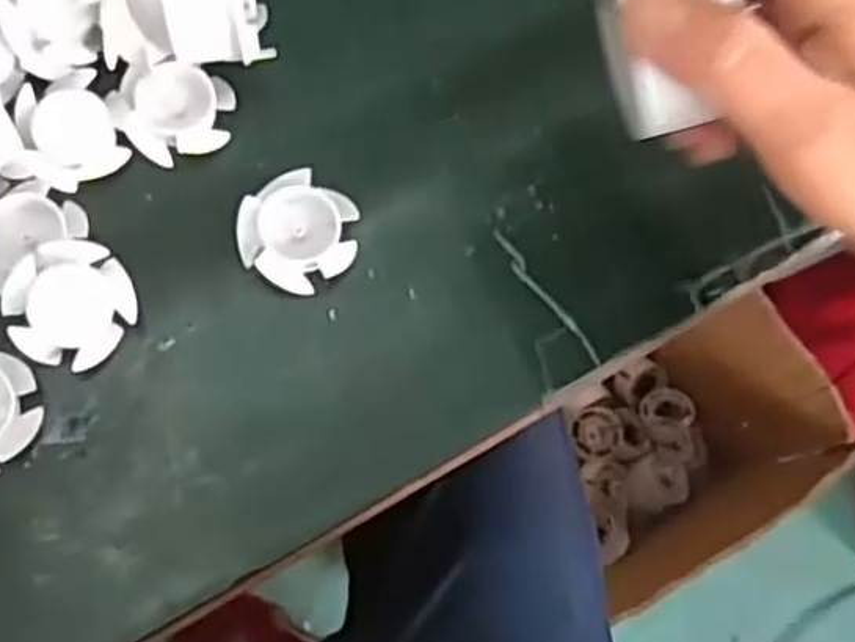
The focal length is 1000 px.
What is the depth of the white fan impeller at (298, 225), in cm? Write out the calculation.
Edges: (299, 168), (299, 298)
Real span: about 4.5 cm
Span in pixels = 298 - 168 = 130 px
Depth = focal length * real span / span in pixels = 1000 * 4.5 / 130 = 34.6 cm
